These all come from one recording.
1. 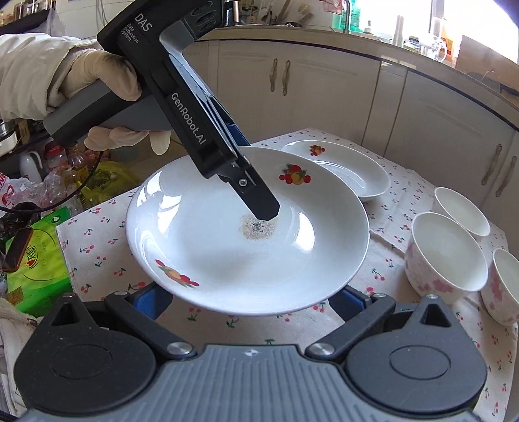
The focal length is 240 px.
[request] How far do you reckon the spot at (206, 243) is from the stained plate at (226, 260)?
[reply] 19 mm
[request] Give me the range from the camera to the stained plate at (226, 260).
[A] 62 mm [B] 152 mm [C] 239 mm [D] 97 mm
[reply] [B] 152 mm
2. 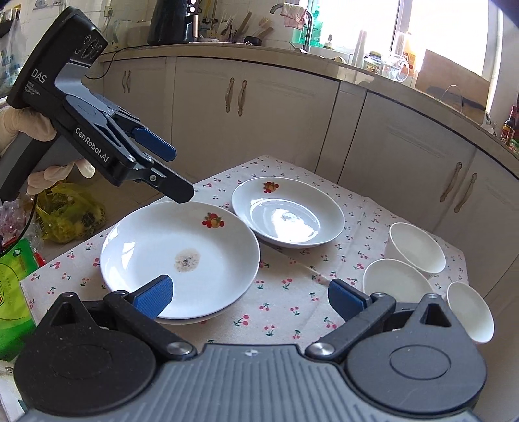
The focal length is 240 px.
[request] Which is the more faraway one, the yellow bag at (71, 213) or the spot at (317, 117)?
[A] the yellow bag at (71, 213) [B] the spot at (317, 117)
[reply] [A] the yellow bag at (71, 213)
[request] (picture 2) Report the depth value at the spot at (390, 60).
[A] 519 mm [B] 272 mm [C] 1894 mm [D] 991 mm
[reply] [A] 519 mm
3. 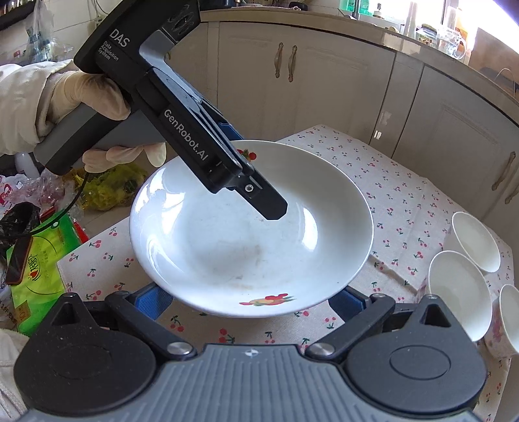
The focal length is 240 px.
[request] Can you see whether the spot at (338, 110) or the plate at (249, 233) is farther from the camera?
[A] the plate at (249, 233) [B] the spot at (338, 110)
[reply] [B] the spot at (338, 110)
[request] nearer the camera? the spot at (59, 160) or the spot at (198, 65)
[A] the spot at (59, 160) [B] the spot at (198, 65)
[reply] [A] the spot at (59, 160)
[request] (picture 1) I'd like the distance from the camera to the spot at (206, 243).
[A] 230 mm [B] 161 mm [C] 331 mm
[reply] [B] 161 mm
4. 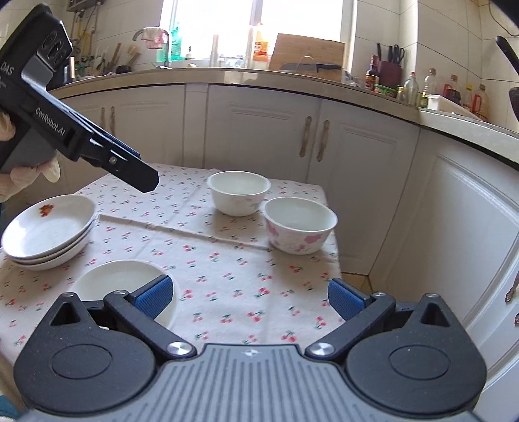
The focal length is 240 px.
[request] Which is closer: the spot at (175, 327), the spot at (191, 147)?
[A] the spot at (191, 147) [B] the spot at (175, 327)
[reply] [B] the spot at (175, 327)
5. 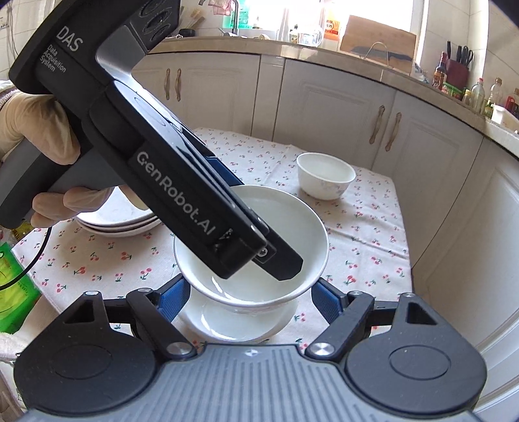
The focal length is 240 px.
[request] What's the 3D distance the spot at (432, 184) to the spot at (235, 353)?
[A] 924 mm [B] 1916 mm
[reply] [A] 924 mm
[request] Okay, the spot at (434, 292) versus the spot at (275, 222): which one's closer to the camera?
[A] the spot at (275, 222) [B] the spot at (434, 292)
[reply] [A] the spot at (275, 222)
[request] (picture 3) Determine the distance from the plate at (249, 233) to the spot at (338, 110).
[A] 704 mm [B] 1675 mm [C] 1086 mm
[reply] [A] 704 mm
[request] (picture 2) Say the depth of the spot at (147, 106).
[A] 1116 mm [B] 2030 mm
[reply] [A] 1116 mm
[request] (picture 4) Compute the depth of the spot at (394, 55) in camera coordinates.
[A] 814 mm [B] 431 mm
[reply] [A] 814 mm
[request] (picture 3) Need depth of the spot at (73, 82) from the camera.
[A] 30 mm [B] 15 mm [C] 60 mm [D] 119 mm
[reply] [D] 119 mm
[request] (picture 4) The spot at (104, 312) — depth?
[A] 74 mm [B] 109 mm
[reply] [A] 74 mm
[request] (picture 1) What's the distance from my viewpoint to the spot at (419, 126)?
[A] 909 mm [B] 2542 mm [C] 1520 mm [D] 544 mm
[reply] [D] 544 mm
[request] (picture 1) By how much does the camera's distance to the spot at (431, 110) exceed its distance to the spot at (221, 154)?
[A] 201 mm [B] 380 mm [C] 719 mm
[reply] [B] 380 mm
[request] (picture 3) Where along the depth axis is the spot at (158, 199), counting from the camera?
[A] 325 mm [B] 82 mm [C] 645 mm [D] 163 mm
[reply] [D] 163 mm
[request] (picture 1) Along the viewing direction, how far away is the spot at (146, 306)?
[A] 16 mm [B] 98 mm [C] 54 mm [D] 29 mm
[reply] [B] 98 mm
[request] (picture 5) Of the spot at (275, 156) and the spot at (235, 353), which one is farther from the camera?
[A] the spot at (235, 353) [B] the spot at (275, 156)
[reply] [B] the spot at (275, 156)
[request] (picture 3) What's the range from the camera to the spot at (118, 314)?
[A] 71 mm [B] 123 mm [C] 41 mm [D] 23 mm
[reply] [A] 71 mm
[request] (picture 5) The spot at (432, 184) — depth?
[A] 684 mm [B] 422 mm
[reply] [A] 684 mm
